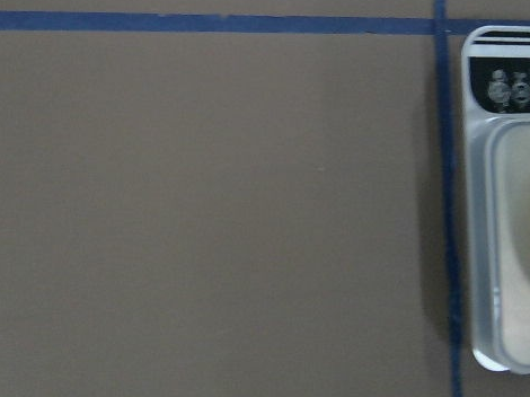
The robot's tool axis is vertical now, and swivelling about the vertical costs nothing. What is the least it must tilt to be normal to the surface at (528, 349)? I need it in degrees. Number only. 4
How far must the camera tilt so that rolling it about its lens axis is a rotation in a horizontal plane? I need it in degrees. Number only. 16
